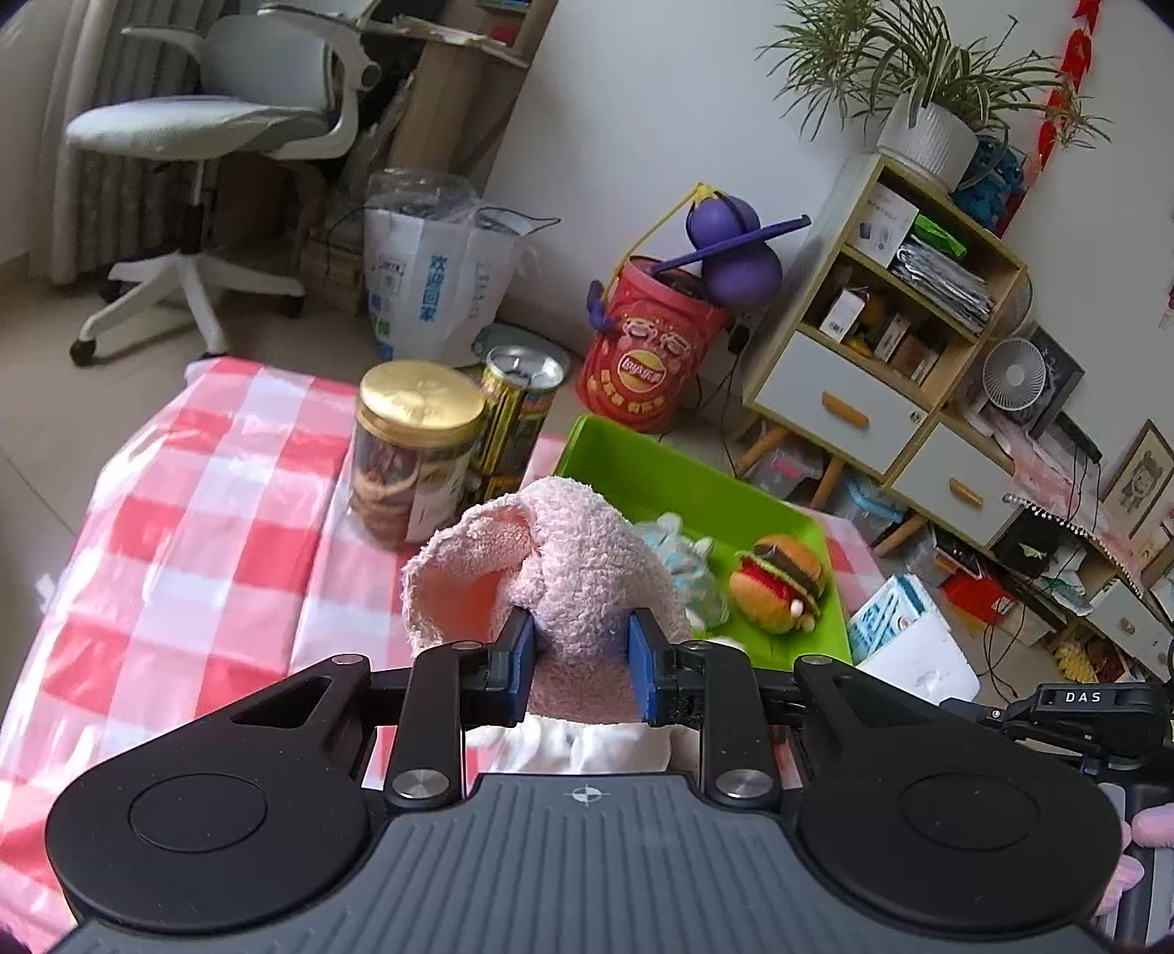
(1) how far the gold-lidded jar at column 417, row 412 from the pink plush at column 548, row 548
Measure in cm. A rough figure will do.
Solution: 21
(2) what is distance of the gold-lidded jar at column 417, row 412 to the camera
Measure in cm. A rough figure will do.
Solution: 32
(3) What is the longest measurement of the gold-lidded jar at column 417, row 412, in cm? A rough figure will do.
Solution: 12
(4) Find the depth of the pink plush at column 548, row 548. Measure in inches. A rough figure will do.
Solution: 6
